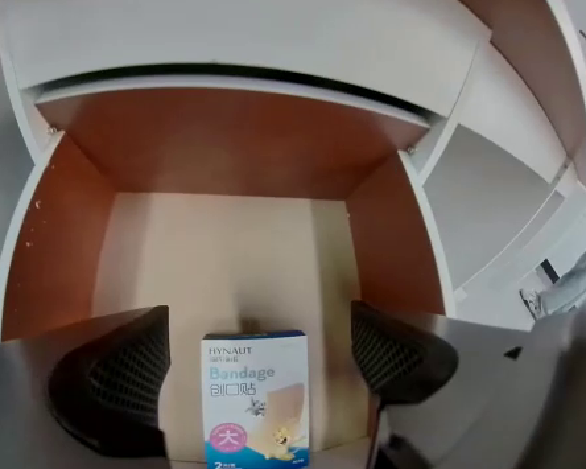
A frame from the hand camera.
Prompt: Find the distance between the open desk drawer at column 217, row 254 and point column 188, row 231.
Response: 38 mm

Prompt: depth of the open desk drawer at column 217, row 254
Response: 185 mm

Prompt: What's the as-the-crow-flies distance from point column 269, row 127 to point column 280, row 161?
Response: 40 mm

Prompt: Determine whether point column 400, row 334 is located at a distance greater than 30 mm from the camera. Write 1 for yes and 0 for no.
Response: 1

Prompt: Depth reading at point column 269, row 127?
Response: 123 mm

Prompt: Could you figure out which of point column 188, row 231 and point column 258, row 373 is farther away?
Response: point column 188, row 231

Prompt: How far does the camera sit from point column 429, row 214?
Response: 140 mm

